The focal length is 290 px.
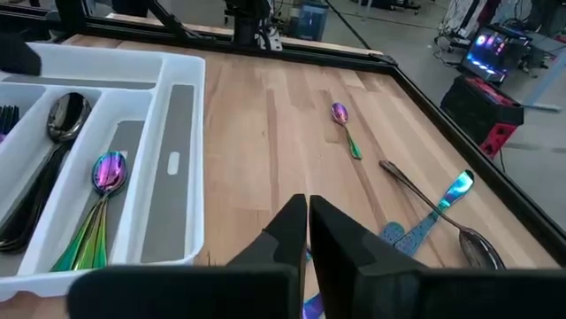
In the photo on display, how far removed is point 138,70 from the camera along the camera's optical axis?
18.31 inches

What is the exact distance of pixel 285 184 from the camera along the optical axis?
0.343 m

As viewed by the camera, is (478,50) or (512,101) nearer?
(512,101)

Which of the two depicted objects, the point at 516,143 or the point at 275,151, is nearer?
the point at 275,151

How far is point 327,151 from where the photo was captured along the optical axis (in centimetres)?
41.1

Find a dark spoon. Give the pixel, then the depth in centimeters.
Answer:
[53, 133], 31.5 centimeters

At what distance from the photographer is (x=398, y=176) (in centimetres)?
38.6

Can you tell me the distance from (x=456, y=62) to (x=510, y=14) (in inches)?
25.40

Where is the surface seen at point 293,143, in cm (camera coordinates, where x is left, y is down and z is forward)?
(-1.6, -2.1, 41.2)

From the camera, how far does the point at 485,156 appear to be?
0.436 metres

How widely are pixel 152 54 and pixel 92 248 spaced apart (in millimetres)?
331

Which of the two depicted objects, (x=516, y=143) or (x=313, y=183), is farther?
(x=516, y=143)

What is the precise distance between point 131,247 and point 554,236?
1.477 feet

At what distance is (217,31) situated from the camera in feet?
2.407

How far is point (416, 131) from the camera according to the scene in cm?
49.9

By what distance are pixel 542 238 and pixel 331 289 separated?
0.398m

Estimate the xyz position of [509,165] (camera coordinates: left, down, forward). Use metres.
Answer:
(-1.498, 0.042, 1.864)

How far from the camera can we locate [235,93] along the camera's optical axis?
0.502 meters
